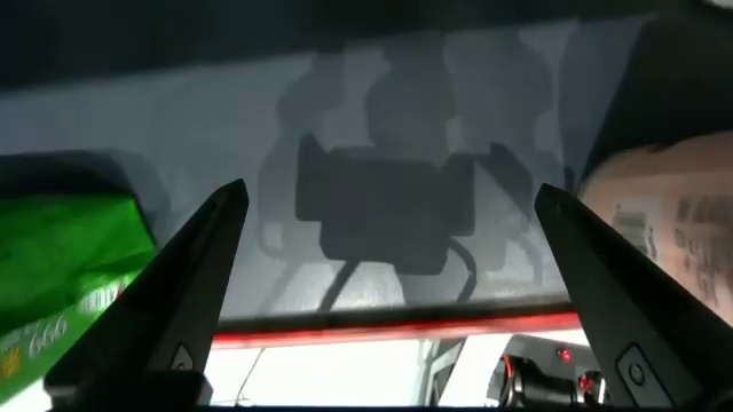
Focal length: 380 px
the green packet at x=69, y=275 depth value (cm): 14.7
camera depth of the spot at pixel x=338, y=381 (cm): 20.3
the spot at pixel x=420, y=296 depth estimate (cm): 18.7
